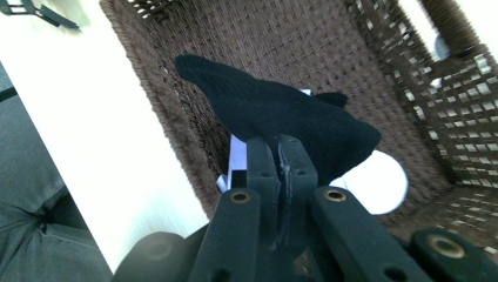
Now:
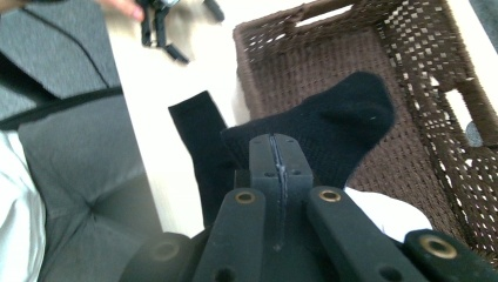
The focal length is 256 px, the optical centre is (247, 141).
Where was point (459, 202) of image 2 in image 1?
[434, 135]
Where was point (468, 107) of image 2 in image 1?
[425, 7]
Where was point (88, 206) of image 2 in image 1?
[36, 217]
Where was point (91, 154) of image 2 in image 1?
[12, 160]
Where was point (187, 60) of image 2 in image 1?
[75, 25]
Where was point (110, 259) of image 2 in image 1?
[61, 270]
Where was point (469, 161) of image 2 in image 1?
[436, 81]
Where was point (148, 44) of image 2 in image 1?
[8, 10]
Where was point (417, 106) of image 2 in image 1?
[370, 26]
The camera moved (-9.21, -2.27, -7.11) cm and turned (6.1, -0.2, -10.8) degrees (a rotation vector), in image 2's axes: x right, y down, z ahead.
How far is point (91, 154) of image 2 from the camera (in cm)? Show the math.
Match in image 1: (12, 160)
Lens distortion: small
Corrected for the turn = (12, 160) rotated by (-6.1, 0.2, 10.8) degrees = (11, 143)
Parallax in x = 11 - 91 = -80 px
Pixels from centre = 11 - 247 = -236 px
Depth = (focal length * move right - pixels from centre * move ahead) / parallax = (256 * (-9.21) - (-236) * (-7.11)) / (-80) = (-2357.76 - 1677.96) / (-80) = -4035.72 / (-80) = 50.4 cm
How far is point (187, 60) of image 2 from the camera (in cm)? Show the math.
Match in image 1: (75, 25)
Lens distortion: small
Corrected for the turn = (75, 25) rotated by (-6.1, 0.2, 10.8) degrees = (105, 28)
Parallax in x = 105 - 187 = -82 px
Pixels from centre = 105 - 247 = -142 px
Depth = (focal length * move right - pixels from centre * move ahead) / parallax = (256 * (-9.21) - (-142) * (-7.11)) / (-82) = (-2357.76 - 1009.62) / (-82) = -3367.38 / (-82) = 41.1 cm
